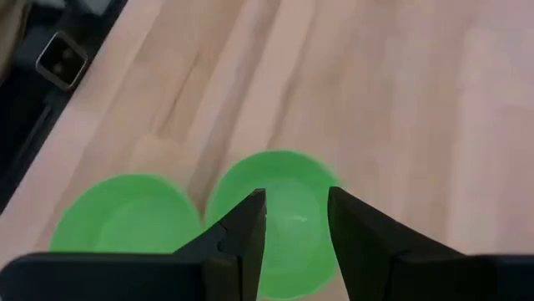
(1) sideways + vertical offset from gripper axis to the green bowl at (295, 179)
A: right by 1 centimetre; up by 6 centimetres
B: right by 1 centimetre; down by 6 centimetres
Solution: B
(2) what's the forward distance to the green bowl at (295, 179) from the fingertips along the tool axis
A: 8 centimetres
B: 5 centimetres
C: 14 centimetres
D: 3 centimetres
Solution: C
